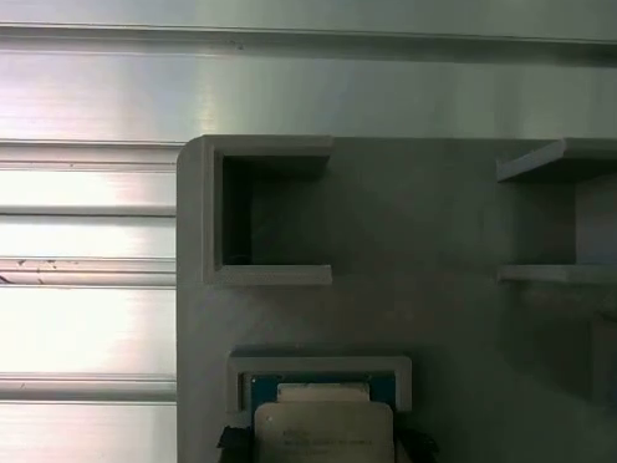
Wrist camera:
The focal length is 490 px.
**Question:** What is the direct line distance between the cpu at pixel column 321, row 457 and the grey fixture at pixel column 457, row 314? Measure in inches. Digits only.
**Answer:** 2.5

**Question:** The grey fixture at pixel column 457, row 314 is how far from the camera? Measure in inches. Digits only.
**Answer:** 6.5

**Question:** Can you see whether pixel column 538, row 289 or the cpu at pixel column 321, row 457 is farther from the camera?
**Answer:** pixel column 538, row 289

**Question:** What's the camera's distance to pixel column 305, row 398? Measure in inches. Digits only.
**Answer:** 5.6

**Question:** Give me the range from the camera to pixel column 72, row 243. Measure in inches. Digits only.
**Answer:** 6.5

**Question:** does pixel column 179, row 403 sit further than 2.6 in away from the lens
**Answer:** Yep

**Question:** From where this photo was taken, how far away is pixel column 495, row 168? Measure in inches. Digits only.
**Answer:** 6.6

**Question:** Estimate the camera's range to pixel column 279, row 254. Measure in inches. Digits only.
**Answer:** 6.4

